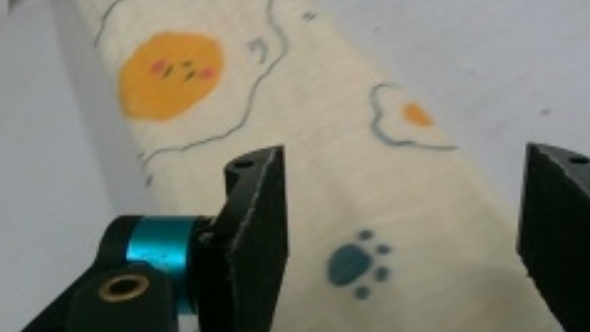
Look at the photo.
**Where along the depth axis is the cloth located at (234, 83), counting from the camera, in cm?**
17.2

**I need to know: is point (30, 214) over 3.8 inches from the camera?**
Yep

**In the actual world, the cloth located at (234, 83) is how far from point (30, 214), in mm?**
81

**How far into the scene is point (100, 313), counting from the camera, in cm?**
6.3

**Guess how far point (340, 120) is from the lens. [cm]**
15.0

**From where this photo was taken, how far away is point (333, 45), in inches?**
6.6

